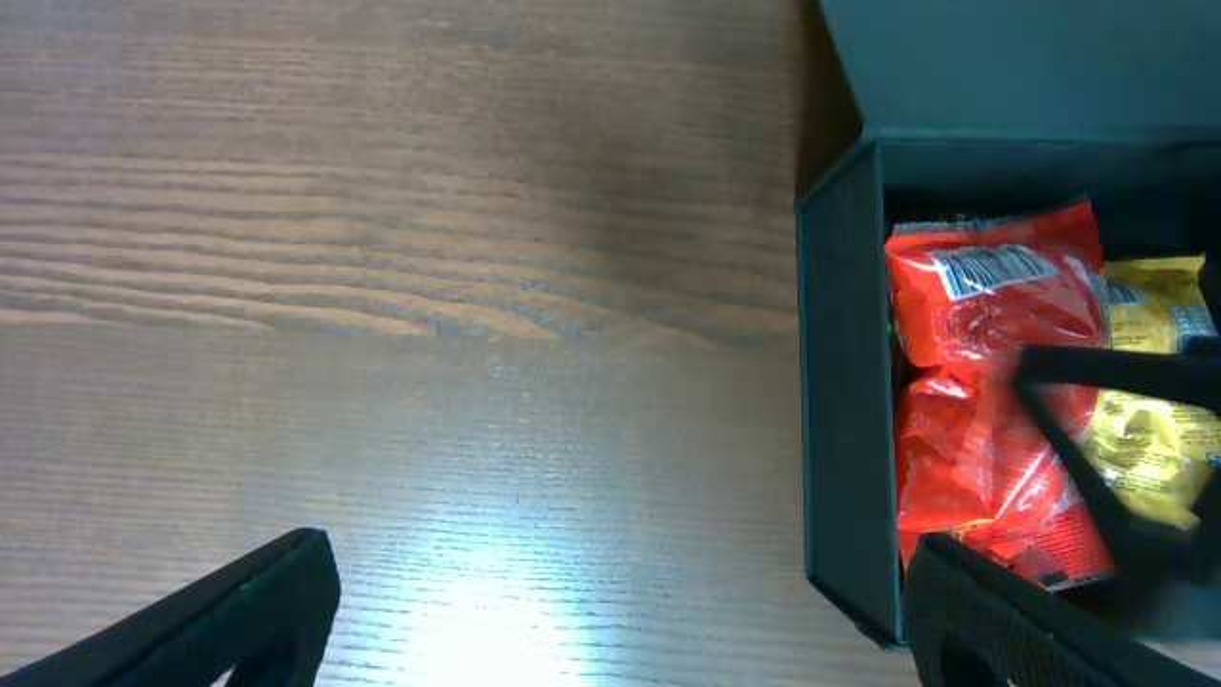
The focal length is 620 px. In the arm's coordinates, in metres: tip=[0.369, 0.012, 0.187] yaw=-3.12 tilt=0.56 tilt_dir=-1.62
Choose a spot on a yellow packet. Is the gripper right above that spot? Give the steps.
Yellow packet: pixel (1151, 437)
Going straight down, the gripper lands at: (594, 461)
Gap right in the image ≈ 0.232 m
Gap up in the image ≈ 0.015 m
Image right, in the arm's axes = (cos(yaw), sin(yaw)) = (cos(-3.12), sin(-3.12)) = (-1.000, -0.022)
Image up, in the arm's axes = (-sin(yaw), cos(yaw)) = (0.022, -1.000)
Move = gap right * image right + gap up * image up = 0.232 * (-1.000, -0.022) + 0.015 * (0.022, -1.000) = (-0.232, -0.020) m
Target = tip + move = (0.369, 0.012) + (-0.232, -0.020) = (0.137, -0.008) m
Length of the move = sqrt((-0.232)^2 + (-0.020)^2) = 0.233 m
Lined up (within 0.02 m)? 0.233 >= 0.02, so no
